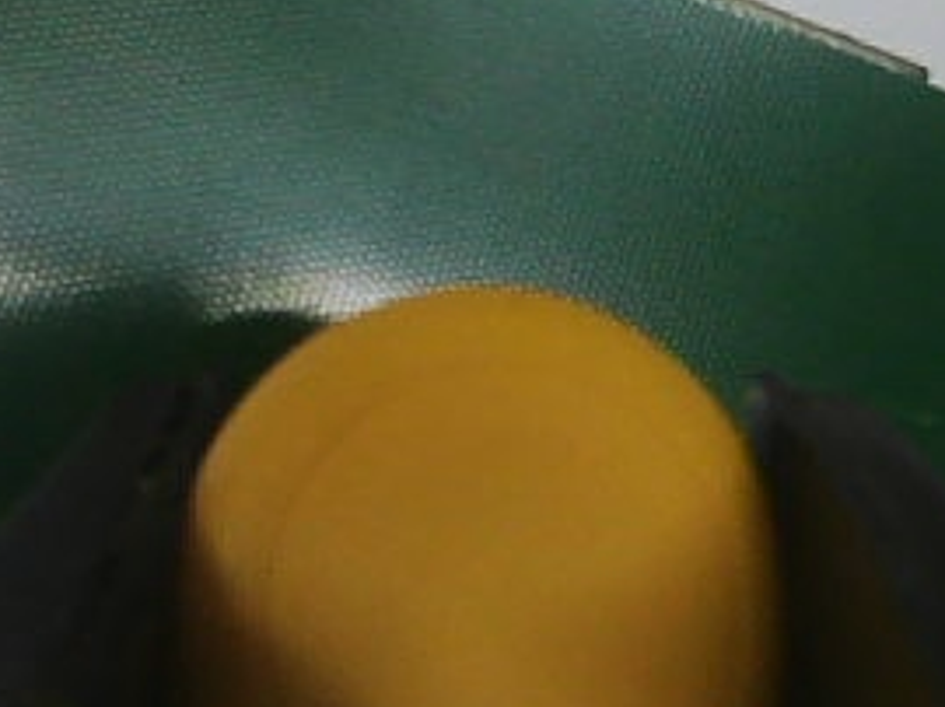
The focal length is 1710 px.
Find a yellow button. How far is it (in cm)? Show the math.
Position in the image: (477, 589)
Edges: (183, 630), (775, 630)
Size in the image = 775 - 183 = 592 px
Actual size ≈ 3.7 cm
Depth = focal length * actual size / size in the image = 1710 * 3.7 / 592 = 10.7 cm
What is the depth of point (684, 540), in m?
0.105
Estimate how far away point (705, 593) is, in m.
0.105
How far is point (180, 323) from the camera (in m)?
0.173
